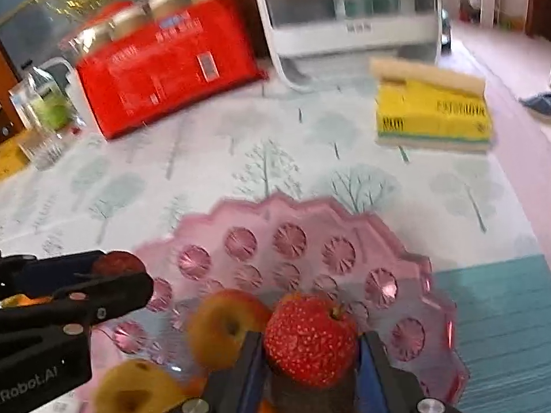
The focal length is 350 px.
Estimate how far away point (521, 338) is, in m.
0.244
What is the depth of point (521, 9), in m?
2.070
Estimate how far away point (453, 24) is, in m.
2.299
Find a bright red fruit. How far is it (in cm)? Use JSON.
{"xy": [311, 337], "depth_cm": 11.1}
